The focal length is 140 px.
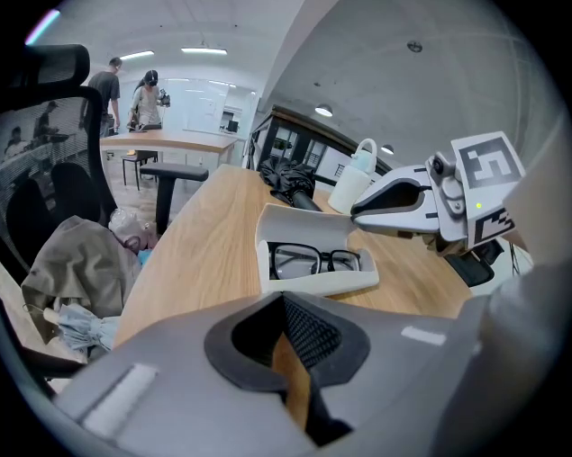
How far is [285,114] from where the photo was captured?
43.6cm

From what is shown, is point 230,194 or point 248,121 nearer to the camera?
point 230,194

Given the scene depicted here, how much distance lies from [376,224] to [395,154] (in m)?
6.638

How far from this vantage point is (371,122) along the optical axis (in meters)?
3.693

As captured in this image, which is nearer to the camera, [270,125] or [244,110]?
[270,125]

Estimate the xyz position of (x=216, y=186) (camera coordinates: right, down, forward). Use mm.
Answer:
(-143, -86, 252)

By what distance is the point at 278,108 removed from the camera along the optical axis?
415 millimetres

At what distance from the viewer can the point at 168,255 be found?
108 mm

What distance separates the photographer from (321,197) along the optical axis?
43.1cm

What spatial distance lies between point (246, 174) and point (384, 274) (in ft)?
1.336

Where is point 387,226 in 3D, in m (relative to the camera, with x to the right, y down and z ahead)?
(0.113, -0.002, 0.130)

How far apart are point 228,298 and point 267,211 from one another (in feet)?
0.314

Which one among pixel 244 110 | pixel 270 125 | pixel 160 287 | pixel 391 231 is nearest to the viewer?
pixel 160 287

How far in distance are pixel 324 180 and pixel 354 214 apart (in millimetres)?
594

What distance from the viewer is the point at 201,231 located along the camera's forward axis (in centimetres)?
14.8

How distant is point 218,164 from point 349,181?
0.740m

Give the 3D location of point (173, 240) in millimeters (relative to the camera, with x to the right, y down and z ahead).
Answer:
(-123, 14, 122)

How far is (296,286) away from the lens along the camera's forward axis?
0.128 m

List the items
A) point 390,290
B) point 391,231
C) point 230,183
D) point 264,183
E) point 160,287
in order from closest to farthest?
point 160,287 → point 391,231 → point 390,290 → point 230,183 → point 264,183

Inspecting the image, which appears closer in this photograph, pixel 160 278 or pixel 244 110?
pixel 160 278

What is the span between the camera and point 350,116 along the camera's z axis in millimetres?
3903

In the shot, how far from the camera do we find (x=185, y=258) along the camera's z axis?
113mm

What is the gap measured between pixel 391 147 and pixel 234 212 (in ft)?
20.279
